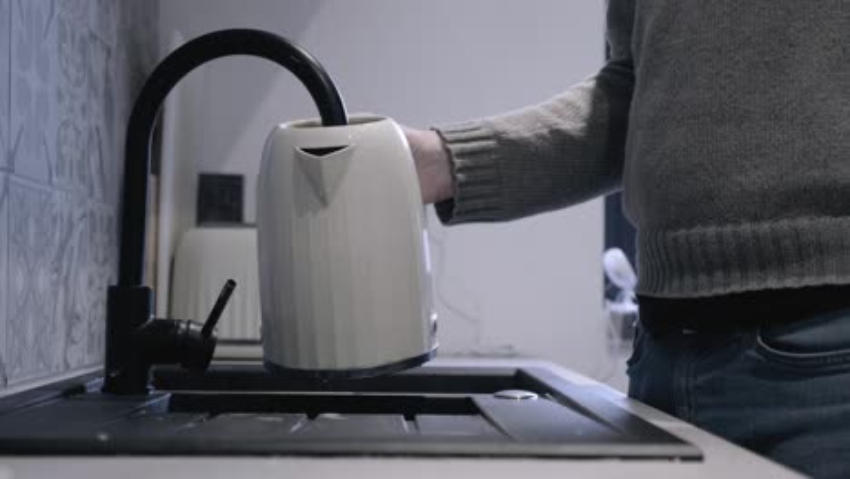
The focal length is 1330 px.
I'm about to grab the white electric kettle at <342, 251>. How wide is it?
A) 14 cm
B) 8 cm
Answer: A
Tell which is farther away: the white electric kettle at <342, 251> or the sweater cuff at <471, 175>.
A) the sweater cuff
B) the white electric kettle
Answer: A
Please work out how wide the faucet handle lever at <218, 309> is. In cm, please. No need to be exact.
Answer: 1 cm
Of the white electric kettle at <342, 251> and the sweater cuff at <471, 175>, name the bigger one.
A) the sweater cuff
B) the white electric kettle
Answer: B
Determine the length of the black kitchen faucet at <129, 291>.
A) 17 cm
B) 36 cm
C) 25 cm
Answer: B
